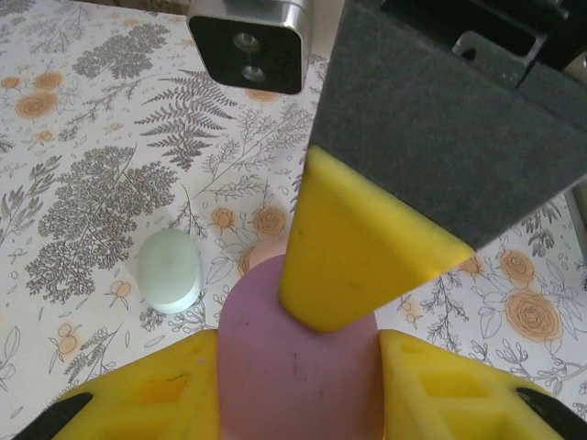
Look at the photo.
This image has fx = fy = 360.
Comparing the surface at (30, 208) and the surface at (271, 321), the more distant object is the surface at (30, 208).
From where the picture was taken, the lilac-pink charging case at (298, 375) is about 8.0 cm away.
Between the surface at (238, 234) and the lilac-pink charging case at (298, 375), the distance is 21.8 cm.
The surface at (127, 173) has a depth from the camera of 32.3 cm.
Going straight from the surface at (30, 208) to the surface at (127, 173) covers 8.2 cm.
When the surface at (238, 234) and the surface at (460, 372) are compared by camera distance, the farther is the surface at (238, 234).
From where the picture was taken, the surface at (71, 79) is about 39.7 cm away.
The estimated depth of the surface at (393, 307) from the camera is 26.0 cm.
